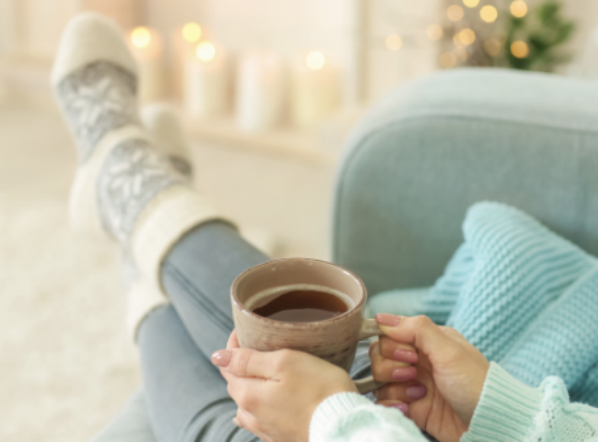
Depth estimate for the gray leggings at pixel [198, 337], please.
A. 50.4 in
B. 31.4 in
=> B.
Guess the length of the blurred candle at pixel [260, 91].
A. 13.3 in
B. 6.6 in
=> B.
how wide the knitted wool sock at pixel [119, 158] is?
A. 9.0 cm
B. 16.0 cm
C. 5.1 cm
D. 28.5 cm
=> A.
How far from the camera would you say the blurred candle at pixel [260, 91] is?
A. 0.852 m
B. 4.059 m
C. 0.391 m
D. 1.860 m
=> D.
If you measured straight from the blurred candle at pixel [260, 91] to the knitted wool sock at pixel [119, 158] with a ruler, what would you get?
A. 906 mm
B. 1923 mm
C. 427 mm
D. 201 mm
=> A.
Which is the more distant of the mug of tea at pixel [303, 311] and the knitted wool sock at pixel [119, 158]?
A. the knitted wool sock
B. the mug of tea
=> A.
